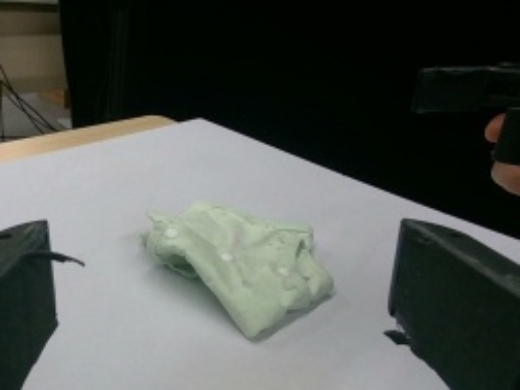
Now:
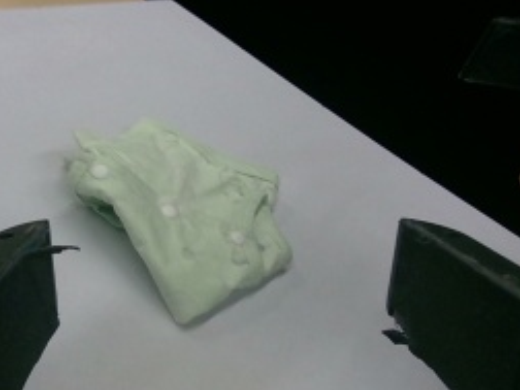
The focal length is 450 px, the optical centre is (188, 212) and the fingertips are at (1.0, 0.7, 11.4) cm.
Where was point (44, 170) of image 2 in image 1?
[128, 246]
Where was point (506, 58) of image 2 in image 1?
[437, 93]
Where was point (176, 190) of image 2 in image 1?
[230, 244]
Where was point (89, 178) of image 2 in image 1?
[164, 240]
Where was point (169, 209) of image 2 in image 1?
[227, 256]
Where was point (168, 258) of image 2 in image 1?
[232, 289]
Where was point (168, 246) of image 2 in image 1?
[230, 280]
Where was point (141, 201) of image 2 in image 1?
[205, 250]
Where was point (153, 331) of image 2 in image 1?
[229, 346]
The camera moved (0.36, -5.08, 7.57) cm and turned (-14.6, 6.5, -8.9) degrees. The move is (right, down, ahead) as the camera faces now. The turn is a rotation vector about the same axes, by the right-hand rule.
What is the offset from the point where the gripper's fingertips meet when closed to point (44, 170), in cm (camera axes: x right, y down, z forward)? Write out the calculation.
In image 1: (128, 246)
Lens distortion: small
With the camera's turn undone = (128, 246) rotated by (14.6, -6.5, 8.9) degrees = (78, 116)
Shift in y = 116 - 170 = -54 px
Pixels from centre = 116 - 212 = -96 px
Depth = (focal length * move down - pixels from centre * move ahead) / shift = (450 * (-5.08) - (-96) * 7.57) / (-54) = (-2286 - (-726.72)) / (-54) = -1559.28 / (-54) = 28.9 cm
Right of the camera = (x - centre x) * depth / focal length = (44 - 188) * 28.9 / 450 = -9.2 cm
Down from the camera = (y - centre y) * depth / focal length = (170 - 212) * 28.9 / 450 = -2.7 cm
From the fingertips = (right, down, depth) - fingertips = (-9.2, -2.7, 28.9) - (1.0, 0.7, 11.4) = (-10.2, -3.4, 17.5) cm
Would closing now pinch that exact spot? no
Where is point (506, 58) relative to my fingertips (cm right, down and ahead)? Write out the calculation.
In image 1: (437, 93)
Lens distortion: small
With the camera's turn undone = (437, 93) rotated by (14.6, -6.5, 8.9) degrees = (418, 10)
Shift in x = 418 - 506 = -88 px
Pixels from centre = 418 - 188 = 230 px
Depth = (focal length * move right - pixels from centre * move ahead) / shift = (450 * 0.36 - 230 * 7.57) / (-88) = (162 - 1741.1) / (-88) = -1579.1 / (-88) = 17.9 cm
Right of the camera ≈ 12.8 cm
Down from the camera ≈ -6.3 cm
From the fingertips = (right, down, depth) - fingertips = (12.8, -6.3, 17.9) - (1.0, 0.7, 11.4) = (11.8, -7.0, 6.5) cm
Would closing now pinch that exact spot? no
